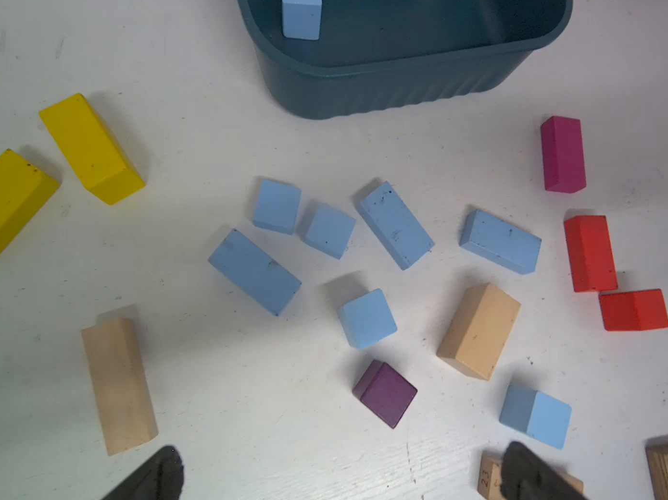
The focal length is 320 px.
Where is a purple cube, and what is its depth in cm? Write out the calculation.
Pixel: (384, 394)
Opposite edges: (370, 410), (400, 374)
Size in the image = sqrt((400 - 370)^2 + (410 - 374)^2) = 47 px
Actual size ≈ 2.9 cm
Depth = focal length * actual size / size in the image = 320 * 2.9 / 47 = 19.7 cm
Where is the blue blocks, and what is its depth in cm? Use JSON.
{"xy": [394, 225], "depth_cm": 24.5}
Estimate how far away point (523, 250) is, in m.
0.26
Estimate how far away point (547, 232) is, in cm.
28.2
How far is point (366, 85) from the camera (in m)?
0.23
